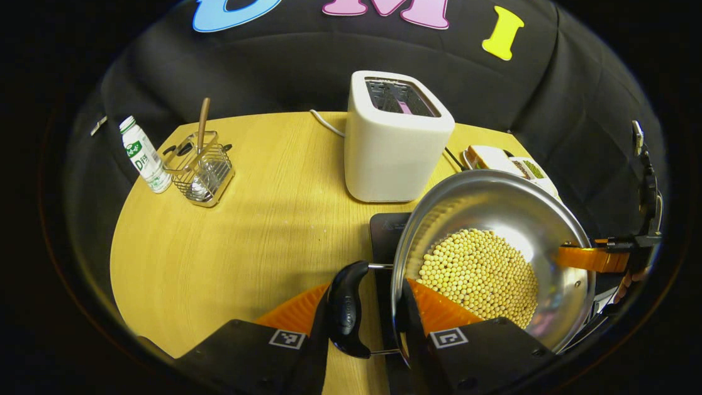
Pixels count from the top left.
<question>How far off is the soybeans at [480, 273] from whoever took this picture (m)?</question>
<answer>About 0.176 m.</answer>
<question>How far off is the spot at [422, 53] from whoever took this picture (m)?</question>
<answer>About 0.432 m.</answer>
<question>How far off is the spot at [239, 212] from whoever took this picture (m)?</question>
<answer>About 0.300 m.</answer>
